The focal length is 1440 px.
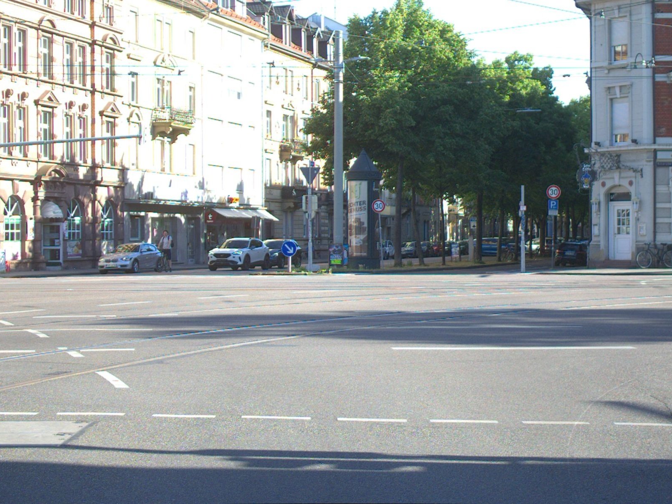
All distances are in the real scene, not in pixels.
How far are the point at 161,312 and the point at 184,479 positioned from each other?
15372 mm

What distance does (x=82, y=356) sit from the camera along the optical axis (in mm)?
15623

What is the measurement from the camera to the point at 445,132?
68562 mm

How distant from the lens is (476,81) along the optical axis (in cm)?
6889

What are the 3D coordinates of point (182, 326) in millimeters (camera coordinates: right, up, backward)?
(-2163, -1038, -20259)

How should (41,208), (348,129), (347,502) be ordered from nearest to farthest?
(347,502)
(348,129)
(41,208)

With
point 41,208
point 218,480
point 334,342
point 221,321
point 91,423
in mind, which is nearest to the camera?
point 218,480

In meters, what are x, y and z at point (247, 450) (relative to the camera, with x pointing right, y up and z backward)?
(-0.58, -1.30, -9.44)

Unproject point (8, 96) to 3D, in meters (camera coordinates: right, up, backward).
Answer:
(-14.53, 6.84, -63.83)

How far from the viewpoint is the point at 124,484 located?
8244mm

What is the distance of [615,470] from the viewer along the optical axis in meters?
8.98

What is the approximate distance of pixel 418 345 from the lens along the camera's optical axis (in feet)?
57.0

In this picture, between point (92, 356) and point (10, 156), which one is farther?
point (10, 156)

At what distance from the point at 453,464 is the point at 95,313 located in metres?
15.1

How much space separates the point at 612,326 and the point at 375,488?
1294cm

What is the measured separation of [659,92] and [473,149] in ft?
44.2

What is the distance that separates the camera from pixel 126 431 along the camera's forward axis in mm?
10107

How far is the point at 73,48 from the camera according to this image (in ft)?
230

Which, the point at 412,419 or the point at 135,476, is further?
the point at 412,419

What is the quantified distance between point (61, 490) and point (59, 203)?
6169 cm

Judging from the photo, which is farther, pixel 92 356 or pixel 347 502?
pixel 92 356

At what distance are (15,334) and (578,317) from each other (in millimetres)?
8838

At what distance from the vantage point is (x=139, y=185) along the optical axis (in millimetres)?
76753
